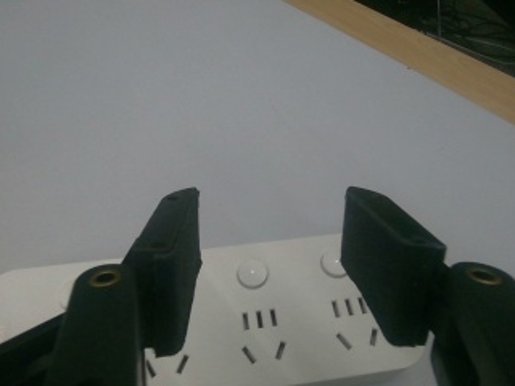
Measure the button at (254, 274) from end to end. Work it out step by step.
True size ≈ 1.4 cm
Endpoints: (238, 269), (265, 278)
Size in pixels = √((265 − 238)² + (278 − 269)²) = 28 px
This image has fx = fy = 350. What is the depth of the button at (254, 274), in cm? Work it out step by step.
Depth = focal length × true size ÷ size in pixels = 350 × 1.4 ÷ 28 = 17.5 cm
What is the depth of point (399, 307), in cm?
7.6
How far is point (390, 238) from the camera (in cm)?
7.7
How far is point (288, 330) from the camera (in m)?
0.152
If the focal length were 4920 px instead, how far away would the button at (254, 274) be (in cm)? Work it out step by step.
Depth = focal length × true size ÷ size in pixels = 4920 × 1.4 ÷ 28 = 246.0 cm
